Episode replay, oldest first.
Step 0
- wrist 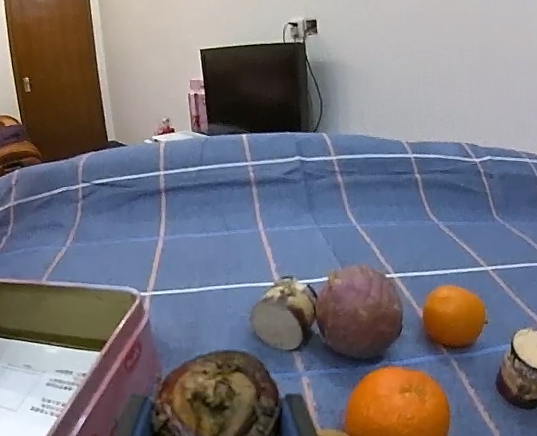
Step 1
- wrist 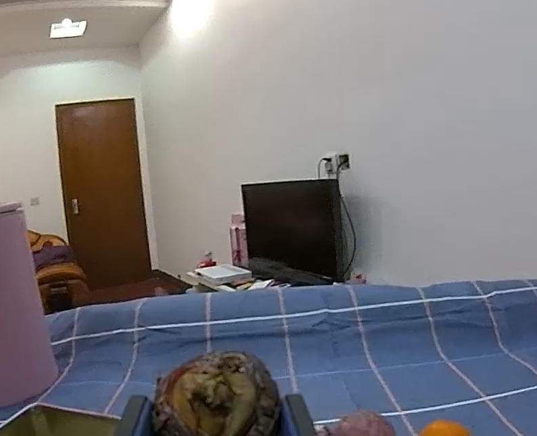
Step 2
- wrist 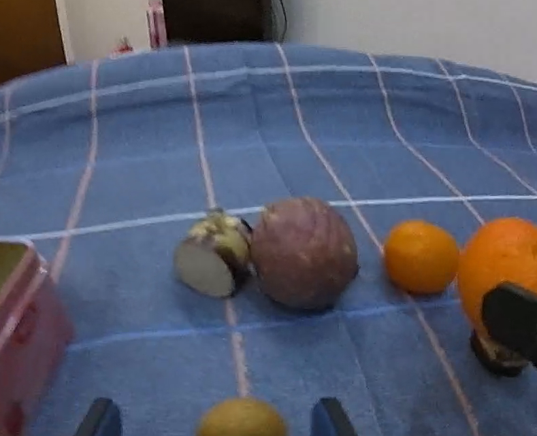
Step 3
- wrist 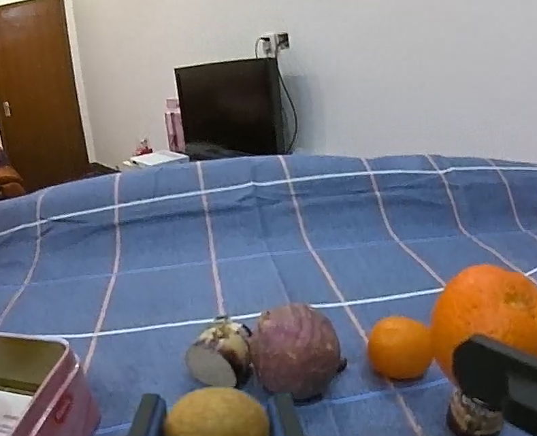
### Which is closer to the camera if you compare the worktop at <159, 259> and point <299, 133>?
the worktop at <159, 259>

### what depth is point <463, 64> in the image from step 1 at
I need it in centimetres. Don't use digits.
one hundred twenty-six centimetres

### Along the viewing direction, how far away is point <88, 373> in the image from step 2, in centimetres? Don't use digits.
fifteen centimetres

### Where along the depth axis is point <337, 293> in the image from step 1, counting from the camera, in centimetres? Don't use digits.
fifty-one centimetres

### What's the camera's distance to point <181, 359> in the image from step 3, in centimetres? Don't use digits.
twenty-four centimetres

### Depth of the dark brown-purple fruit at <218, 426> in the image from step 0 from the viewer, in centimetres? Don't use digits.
ten centimetres

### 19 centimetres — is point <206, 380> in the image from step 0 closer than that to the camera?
yep

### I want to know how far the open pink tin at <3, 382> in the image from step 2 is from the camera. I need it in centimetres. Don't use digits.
twelve centimetres

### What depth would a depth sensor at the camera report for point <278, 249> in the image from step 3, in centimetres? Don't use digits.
thirty-eight centimetres

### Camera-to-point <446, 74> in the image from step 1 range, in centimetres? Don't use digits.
one hundred thirty-three centimetres

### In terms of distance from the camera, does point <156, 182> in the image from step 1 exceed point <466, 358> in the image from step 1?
yep

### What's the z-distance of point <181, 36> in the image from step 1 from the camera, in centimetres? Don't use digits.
three hundred thirty-four centimetres

